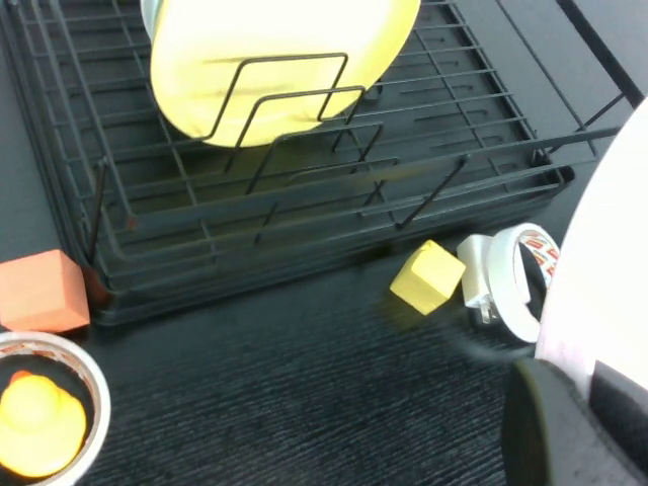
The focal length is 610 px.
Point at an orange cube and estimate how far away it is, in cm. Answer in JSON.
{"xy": [44, 298], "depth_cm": 34.6}
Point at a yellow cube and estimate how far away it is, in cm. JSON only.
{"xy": [428, 278], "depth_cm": 46.6}
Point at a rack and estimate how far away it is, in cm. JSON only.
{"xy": [221, 232], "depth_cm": 43.8}
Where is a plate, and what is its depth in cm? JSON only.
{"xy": [204, 37], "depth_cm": 39.8}
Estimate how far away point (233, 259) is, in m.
0.426
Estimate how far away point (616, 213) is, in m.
0.124
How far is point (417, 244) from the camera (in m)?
0.511
